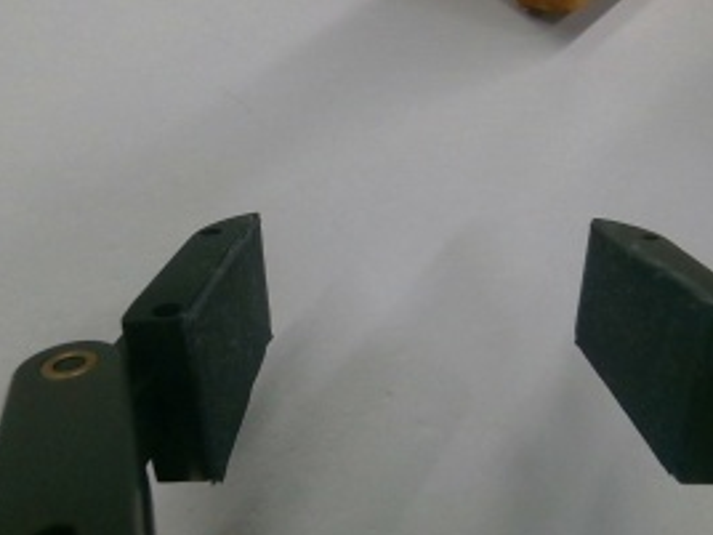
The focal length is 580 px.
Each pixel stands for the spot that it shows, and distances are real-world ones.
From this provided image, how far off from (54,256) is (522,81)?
135 millimetres

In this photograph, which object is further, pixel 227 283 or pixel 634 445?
pixel 634 445

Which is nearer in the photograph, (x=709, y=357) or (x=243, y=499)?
(x=709, y=357)

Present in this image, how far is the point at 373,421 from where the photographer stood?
4.62 inches

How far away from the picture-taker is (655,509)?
0.370 ft

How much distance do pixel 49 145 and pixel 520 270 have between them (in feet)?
0.391

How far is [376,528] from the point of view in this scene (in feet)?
0.352

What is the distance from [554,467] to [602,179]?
3.20 inches

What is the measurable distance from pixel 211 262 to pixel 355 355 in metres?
0.049

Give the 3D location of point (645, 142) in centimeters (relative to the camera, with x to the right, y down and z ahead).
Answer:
(8.4, -3.7, 16.4)

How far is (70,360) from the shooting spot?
0.071 meters

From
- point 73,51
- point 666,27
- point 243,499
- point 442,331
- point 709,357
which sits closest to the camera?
point 709,357

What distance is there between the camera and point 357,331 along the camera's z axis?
127 mm

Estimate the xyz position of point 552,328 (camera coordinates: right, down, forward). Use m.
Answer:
(0.045, 0.014, 0.131)

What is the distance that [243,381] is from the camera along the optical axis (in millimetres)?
89

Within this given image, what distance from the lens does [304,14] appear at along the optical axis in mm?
177

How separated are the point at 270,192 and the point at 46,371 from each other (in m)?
0.082

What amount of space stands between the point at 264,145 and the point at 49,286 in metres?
0.060

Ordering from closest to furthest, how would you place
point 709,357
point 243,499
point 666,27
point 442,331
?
1. point 709,357
2. point 243,499
3. point 442,331
4. point 666,27

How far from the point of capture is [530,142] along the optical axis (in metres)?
0.160

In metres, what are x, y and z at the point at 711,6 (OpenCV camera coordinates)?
(0.126, -0.093, 0.198)

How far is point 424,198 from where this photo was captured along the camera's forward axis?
147 millimetres

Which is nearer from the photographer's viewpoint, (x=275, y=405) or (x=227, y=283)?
(x=227, y=283)
